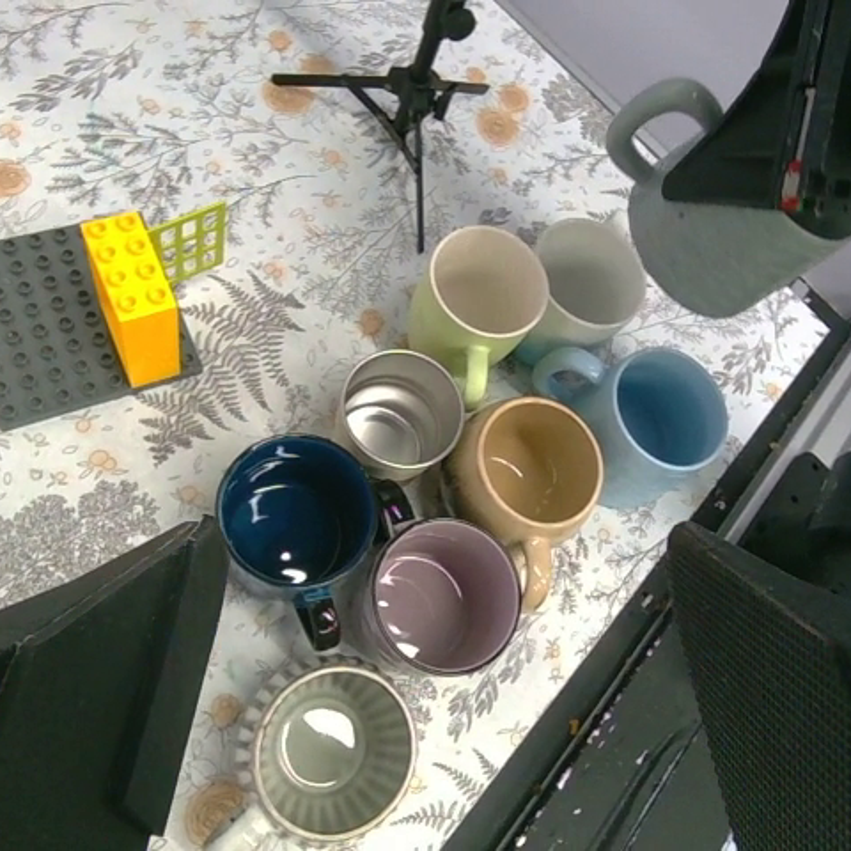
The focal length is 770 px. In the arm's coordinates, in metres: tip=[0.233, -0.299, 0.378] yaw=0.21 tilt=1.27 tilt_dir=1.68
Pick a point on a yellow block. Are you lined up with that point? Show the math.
Yellow block: pixel (137, 302)
Where the gripper would land if lowered vertically: (268, 670)
Offset right in the image ≈ -0.097 m
Offset up in the image ≈ 0.179 m
Image right, in the arm's axes = (cos(yaw), sin(yaw)) = (cos(0.21), sin(0.21)) = (0.978, 0.208)
Image up, in the arm's axes = (-sin(yaw), cos(yaw)) = (-0.208, 0.978)
Move = offset right × image right + offset up × image up = -0.097 × (0.978, 0.208) + 0.179 × (-0.208, 0.978) = (-0.132, 0.155) m
Target = tip + move = (0.233, -0.299) + (-0.132, 0.155) = (0.101, -0.144) m
Distance to move = √((-0.132)² + 0.155²) = 0.204 m
Lined up (within 0.02 m)? 0.204 ≥ 0.02, so no
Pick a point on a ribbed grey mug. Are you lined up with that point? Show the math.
Ribbed grey mug: pixel (722, 252)
Where the gripper would land if lowered vertically: (268, 670)
Offset right in the image ≈ 0.194 m
Offset up in the image ≈ 0.199 m
Image right, in the arm's axes = (cos(yaw), sin(yaw)) = (cos(0.21), sin(0.21)) = (0.978, 0.208)
Image up, in the arm's axes = (-sin(yaw), cos(yaw)) = (-0.208, 0.978)
Move = offset right × image right + offset up × image up = 0.194 × (0.978, 0.208) + 0.199 × (-0.208, 0.978) = (0.148, 0.235) m
Target = tip + move = (0.233, -0.299) + (0.148, 0.235) = (0.381, -0.064) m
Distance to move = √(0.148² + 0.235²) = 0.278 m
Lined up (within 0.02 m)? 0.278 ≥ 0.02, so no
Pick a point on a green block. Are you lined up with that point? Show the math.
Green block: pixel (190, 238)
Where the gripper would land if lowered vertically: (268, 670)
Offset right in the image ≈ -0.079 m
Offset up in the image ≈ 0.254 m
Image right, in the arm's axes = (cos(yaw), sin(yaw)) = (cos(0.21), sin(0.21)) = (0.978, 0.208)
Image up, in the arm's axes = (-sin(yaw), cos(yaw)) = (-0.208, 0.978)
Move = offset right × image right + offset up × image up = -0.079 × (0.978, 0.208) + 0.254 × (-0.208, 0.978) = (-0.130, 0.232) m
Target = tip + move = (0.233, -0.299) + (-0.130, 0.232) = (0.103, -0.067) m
Distance to move = √((-0.130)² + 0.232²) = 0.266 m
Lined up (within 0.02 m)? 0.266 ≥ 0.02, so no
